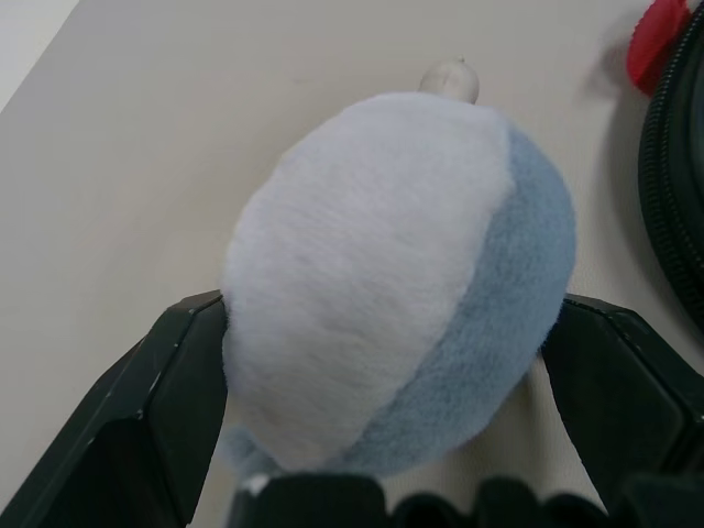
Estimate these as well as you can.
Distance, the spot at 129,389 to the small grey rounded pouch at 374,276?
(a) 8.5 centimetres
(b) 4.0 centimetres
b
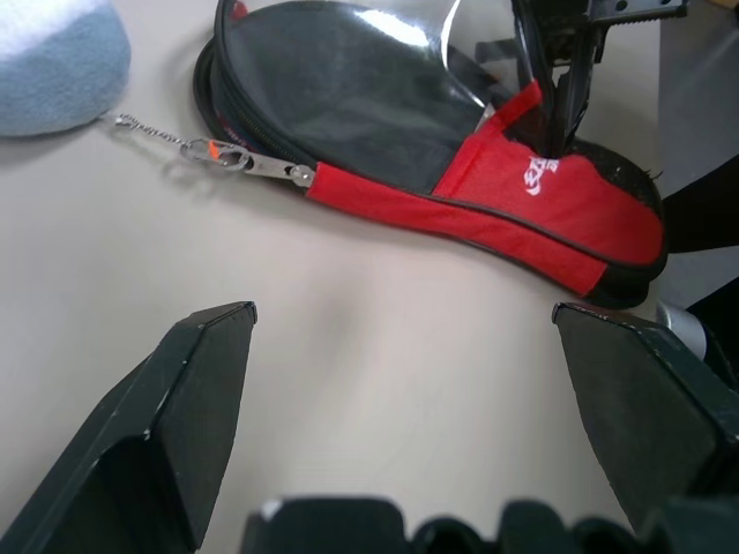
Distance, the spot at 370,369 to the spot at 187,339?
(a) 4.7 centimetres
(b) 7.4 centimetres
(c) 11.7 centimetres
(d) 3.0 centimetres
c
